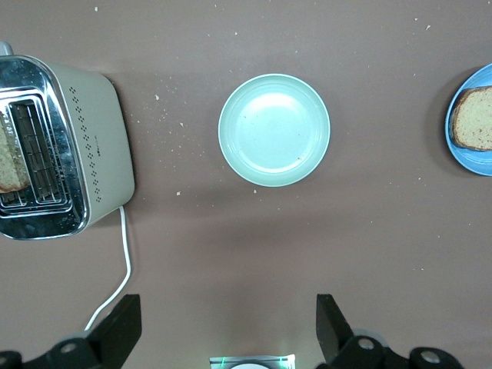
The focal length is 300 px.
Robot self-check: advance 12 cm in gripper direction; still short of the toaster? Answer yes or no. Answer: Yes.
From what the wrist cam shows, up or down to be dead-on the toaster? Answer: up
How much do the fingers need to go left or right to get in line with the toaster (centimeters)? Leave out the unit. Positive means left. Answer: 23.2
